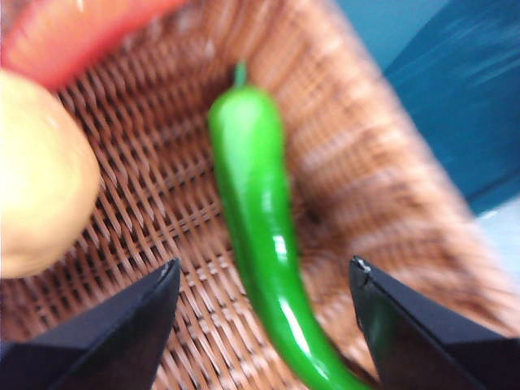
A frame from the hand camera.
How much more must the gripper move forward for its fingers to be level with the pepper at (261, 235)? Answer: About 1.4 cm, forward only.
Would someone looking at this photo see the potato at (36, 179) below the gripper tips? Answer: No.
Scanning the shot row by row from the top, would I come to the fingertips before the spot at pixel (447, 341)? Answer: Yes.
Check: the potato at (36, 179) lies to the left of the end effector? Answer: Yes
